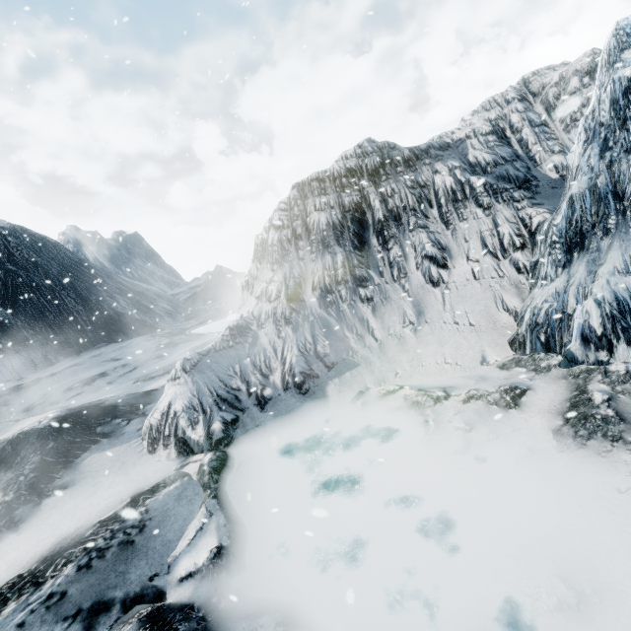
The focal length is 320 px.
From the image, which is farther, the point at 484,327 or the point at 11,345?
the point at 11,345

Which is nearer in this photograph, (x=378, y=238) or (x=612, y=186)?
(x=612, y=186)

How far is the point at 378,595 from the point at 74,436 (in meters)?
6.42

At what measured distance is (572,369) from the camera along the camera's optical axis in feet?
12.8

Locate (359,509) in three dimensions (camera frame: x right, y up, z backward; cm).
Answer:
(48, -214, -349)

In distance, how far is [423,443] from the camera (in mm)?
3996

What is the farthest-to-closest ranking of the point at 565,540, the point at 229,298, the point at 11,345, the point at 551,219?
the point at 229,298 → the point at 11,345 → the point at 551,219 → the point at 565,540

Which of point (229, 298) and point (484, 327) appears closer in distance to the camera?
point (484, 327)

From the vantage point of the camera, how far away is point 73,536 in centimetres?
393

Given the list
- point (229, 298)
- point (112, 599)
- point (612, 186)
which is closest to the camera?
point (112, 599)

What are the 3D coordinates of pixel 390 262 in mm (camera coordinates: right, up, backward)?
(1837, 1285, -7684)

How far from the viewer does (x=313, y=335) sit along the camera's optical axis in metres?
6.88

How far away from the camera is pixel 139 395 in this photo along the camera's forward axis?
7.95 meters

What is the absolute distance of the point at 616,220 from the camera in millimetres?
4848

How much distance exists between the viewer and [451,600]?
2.43m

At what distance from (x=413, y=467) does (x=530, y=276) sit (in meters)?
4.74

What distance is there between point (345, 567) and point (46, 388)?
15.9m

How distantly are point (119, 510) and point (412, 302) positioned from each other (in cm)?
622

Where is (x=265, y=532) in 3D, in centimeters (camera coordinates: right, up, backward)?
(-54, -234, -339)

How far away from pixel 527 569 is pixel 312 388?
154 inches

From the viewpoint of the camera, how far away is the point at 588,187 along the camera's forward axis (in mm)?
5504

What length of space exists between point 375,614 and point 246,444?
304cm

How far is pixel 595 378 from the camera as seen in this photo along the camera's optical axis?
11.8 feet
